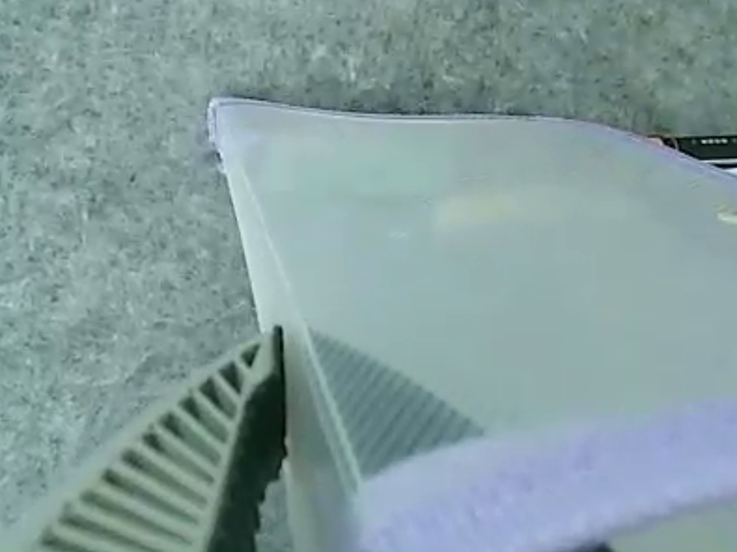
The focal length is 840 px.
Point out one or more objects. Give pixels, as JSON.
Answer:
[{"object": "pouch", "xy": [543, 278]}]

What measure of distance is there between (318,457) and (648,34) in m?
0.197

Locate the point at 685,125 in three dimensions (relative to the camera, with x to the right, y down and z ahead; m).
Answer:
(0.097, -0.046, 0.259)

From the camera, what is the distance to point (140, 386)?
0.764 feet

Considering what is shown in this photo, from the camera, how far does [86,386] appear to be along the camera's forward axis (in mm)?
230

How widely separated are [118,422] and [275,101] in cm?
9.9

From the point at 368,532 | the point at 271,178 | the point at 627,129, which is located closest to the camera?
the point at 368,532

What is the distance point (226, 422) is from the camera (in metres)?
0.112

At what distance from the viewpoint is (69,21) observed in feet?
0.738

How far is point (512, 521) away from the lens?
0.284 feet

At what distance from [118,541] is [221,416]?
0.083 ft

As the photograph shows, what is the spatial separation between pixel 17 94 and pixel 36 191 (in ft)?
0.087

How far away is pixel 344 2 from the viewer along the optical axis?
238mm

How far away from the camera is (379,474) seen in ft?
0.308

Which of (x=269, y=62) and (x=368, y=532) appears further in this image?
(x=269, y=62)

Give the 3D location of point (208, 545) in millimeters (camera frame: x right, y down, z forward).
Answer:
(-17, 28, 91)

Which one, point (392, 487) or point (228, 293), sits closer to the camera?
point (392, 487)

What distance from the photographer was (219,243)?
0.235m
